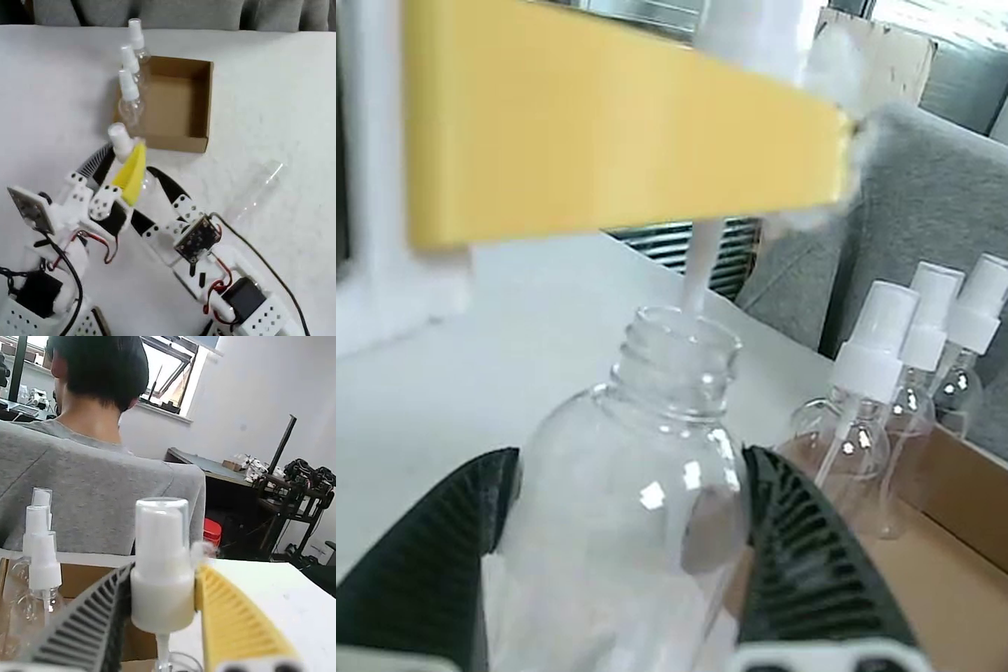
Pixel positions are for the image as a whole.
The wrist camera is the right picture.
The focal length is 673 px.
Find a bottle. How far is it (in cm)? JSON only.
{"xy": [621, 451], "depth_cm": 11.3}
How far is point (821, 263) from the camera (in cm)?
57.0
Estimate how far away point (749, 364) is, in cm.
54.0
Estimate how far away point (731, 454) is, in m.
0.121
